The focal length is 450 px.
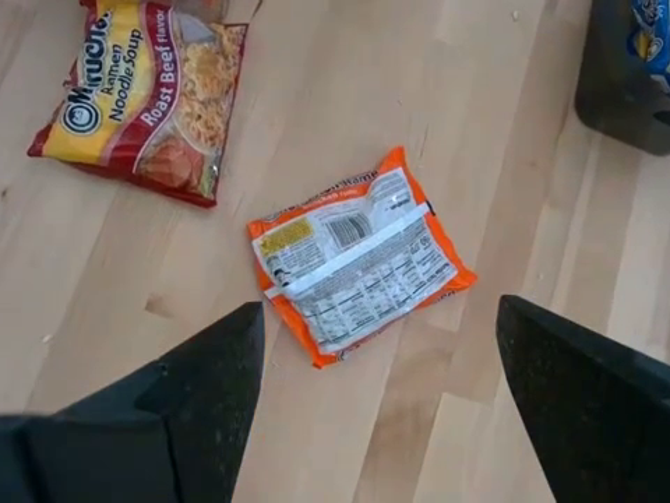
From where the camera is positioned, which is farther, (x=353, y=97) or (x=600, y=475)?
(x=353, y=97)

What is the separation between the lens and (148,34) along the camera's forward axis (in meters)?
0.31

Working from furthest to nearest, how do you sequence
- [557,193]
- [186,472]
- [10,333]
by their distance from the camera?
[557,193] > [10,333] > [186,472]

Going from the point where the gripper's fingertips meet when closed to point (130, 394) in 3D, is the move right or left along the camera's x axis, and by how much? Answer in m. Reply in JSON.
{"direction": "left", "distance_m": 0.039}

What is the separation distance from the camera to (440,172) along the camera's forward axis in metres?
0.38

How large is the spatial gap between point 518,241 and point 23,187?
15.14 inches

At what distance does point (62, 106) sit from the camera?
283mm

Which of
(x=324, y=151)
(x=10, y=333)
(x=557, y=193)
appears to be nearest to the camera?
(x=10, y=333)

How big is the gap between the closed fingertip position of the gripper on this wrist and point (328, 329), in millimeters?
209

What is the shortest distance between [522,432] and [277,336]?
0.22m

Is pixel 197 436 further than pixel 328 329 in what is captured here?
No

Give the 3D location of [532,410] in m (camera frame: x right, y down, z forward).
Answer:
(0.039, 0.031, 0.090)

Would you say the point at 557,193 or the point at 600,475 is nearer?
the point at 600,475

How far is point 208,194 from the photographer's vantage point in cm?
32.1

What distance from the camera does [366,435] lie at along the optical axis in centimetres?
34.5

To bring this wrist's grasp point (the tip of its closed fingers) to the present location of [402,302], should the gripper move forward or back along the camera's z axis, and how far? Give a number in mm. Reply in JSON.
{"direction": "forward", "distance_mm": 221}

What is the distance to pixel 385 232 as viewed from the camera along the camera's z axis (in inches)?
13.33

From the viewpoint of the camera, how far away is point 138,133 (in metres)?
0.29

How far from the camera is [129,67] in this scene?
0.977 feet

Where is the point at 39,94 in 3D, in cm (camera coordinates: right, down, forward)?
(-20.7, -11.0, 31.3)

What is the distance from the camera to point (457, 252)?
379 mm

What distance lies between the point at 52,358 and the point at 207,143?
0.583ft

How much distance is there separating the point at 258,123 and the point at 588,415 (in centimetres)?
31.9

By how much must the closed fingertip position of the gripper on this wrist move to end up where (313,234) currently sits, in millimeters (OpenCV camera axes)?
(-25, -30, 209)

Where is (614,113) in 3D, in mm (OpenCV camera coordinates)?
(246, -121, 394)

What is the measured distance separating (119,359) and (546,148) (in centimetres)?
39.3

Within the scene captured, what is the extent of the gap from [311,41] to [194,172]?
0.15 metres
